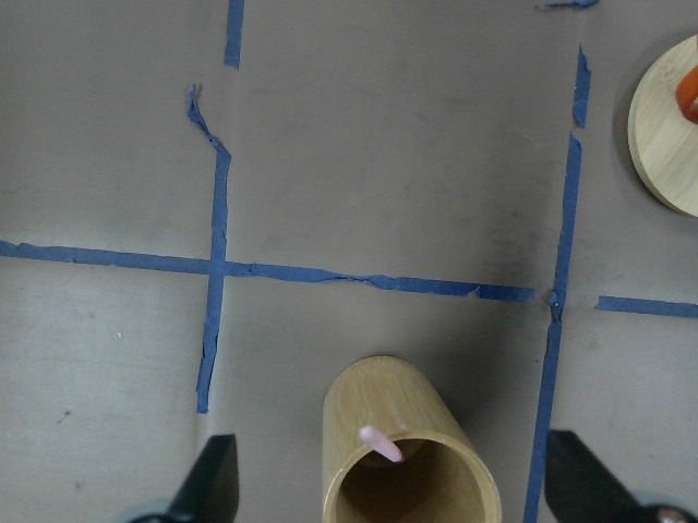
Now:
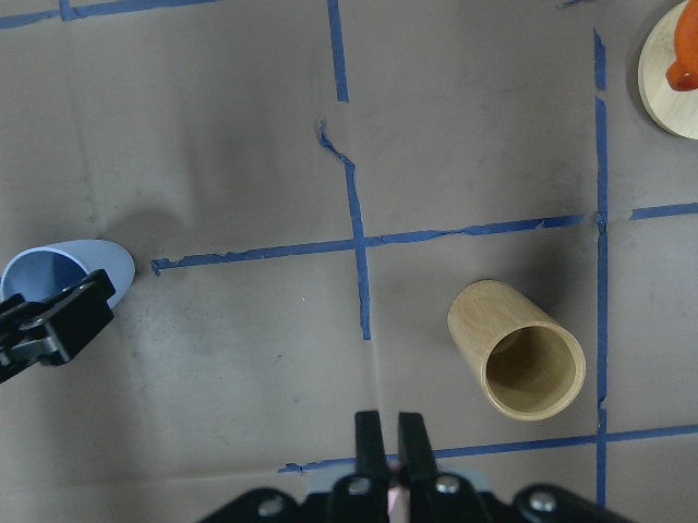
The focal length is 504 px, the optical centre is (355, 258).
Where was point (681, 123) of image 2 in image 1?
[676, 191]
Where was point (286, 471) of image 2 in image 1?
out of view
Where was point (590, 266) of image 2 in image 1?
[533, 364]
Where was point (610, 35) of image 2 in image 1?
[599, 58]
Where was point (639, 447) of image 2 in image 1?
out of view
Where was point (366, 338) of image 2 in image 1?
[202, 410]
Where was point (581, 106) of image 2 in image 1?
[551, 142]
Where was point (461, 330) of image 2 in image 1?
[329, 424]
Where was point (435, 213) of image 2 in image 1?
[332, 246]
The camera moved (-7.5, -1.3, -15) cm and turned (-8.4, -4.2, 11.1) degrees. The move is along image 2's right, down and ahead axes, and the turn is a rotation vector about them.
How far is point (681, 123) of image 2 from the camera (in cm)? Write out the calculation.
Match in image 1: (676, 191)
Lens distortion: small
Without the rotation = (676, 191) rotated by (8.4, 4.2, -11.1) degrees = (717, 37)
Parallax in y = 37 - 123 = -86 px
Pixels from centre = 37 - 258 = -221 px
Depth = (focal length × move down - pixels from centre × move ahead) / parallax = (504 × (-1.3) - (-221) × (-15)) / (-86) = (-655.2 - 3315) / (-86) = -3970.2 / (-86) = 46.2 cm
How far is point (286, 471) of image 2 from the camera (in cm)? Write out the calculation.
Match in image 1: out of view, so can't triangulate
Depth ≈ 55.2 cm
